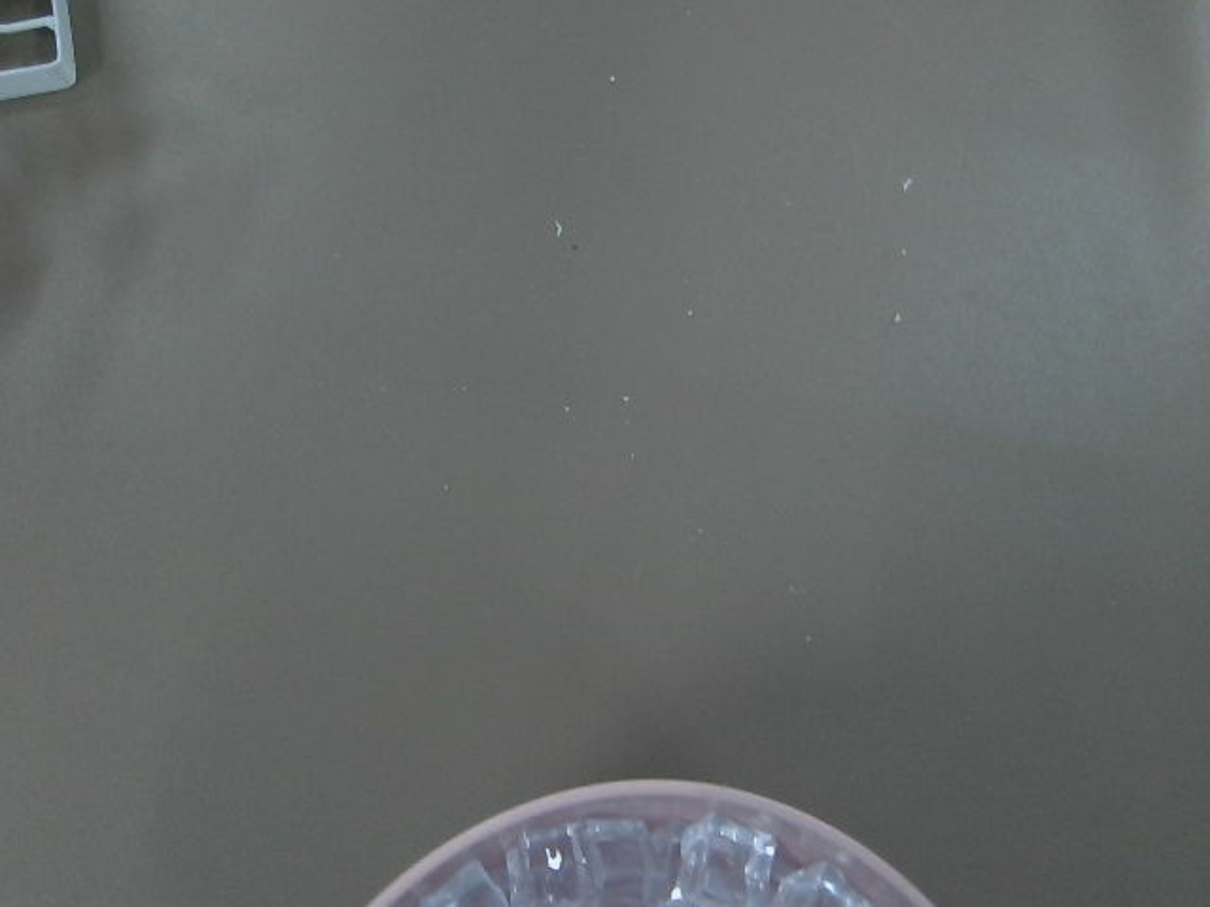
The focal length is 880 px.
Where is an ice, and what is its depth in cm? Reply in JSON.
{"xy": [725, 855], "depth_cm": 25.1}
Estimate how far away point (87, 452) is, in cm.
34.0
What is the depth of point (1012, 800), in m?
0.329
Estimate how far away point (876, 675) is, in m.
0.339
